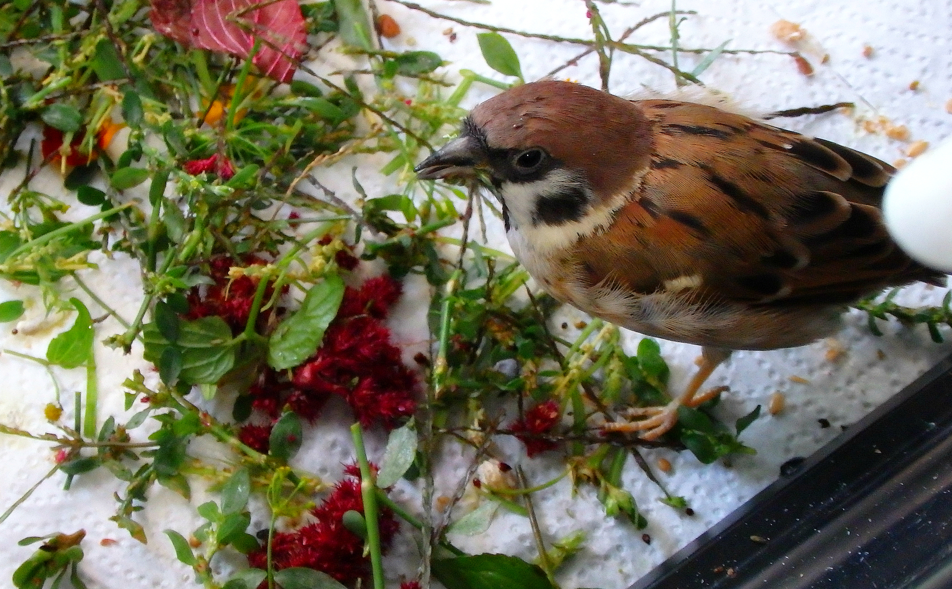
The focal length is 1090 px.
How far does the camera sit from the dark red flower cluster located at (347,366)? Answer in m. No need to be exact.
0.21 metres

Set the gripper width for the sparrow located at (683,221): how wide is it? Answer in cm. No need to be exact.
6 centimetres

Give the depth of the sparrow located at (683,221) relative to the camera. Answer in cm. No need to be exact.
18 centimetres

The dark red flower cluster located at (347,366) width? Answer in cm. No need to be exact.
2 centimetres

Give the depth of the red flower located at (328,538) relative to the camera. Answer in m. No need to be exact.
0.20 metres

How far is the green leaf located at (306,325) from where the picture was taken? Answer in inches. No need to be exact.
8 inches

